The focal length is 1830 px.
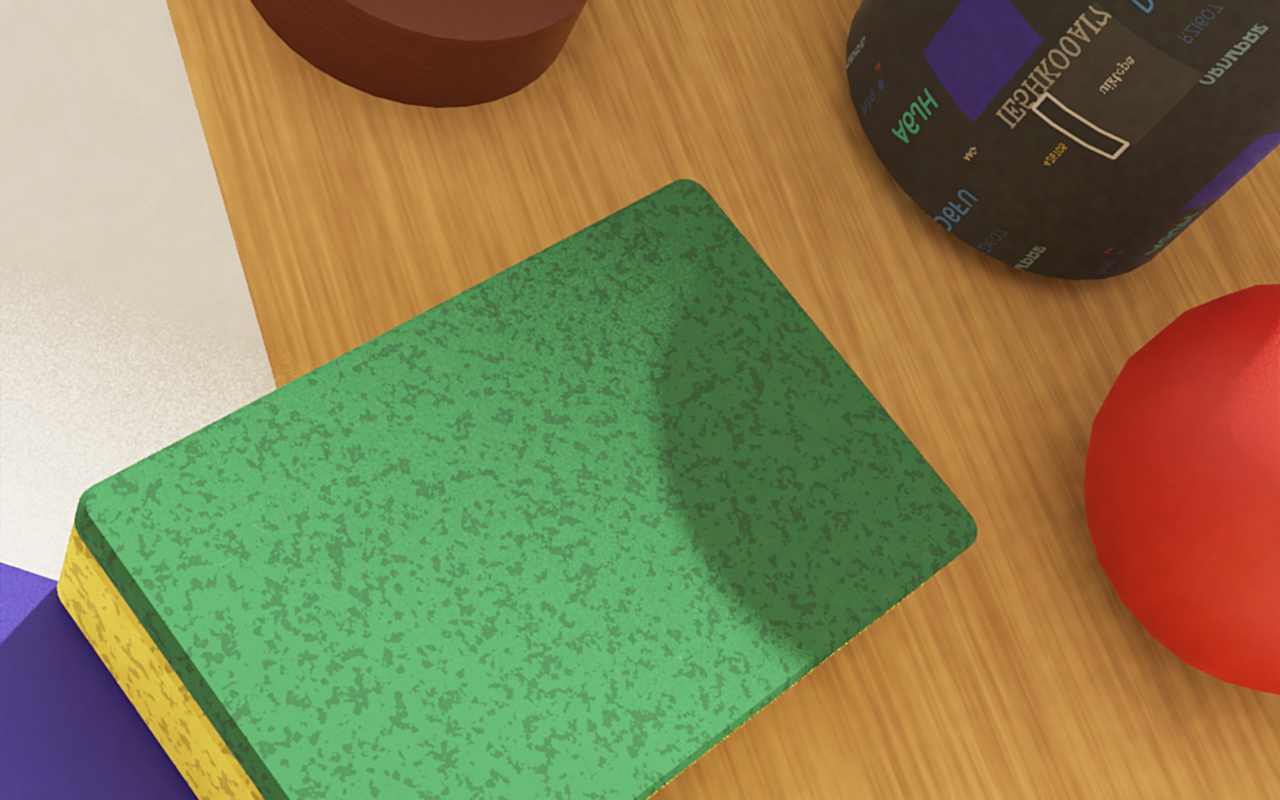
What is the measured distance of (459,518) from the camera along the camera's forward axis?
0.820ft

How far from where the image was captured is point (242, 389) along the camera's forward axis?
281 mm

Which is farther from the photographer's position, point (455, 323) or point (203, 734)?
point (455, 323)

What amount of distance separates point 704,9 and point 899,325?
0.074 metres

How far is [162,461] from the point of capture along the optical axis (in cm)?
23.8

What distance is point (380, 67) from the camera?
0.310m

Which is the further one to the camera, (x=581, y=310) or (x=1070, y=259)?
(x=1070, y=259)

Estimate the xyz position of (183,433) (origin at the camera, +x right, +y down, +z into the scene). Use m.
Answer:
(-0.069, 0.005, 0.274)

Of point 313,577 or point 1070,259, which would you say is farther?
point 1070,259

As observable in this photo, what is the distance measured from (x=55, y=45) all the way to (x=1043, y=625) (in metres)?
0.192

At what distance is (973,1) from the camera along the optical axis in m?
0.313

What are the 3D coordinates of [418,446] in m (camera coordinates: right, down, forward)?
(-0.031, 0.006, 0.253)

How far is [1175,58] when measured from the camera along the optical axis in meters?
0.294

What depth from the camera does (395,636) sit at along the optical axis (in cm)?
23.8

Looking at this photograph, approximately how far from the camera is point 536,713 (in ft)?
0.789

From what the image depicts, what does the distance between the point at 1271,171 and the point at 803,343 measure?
15.9 centimetres

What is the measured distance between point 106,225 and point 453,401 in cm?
6.9
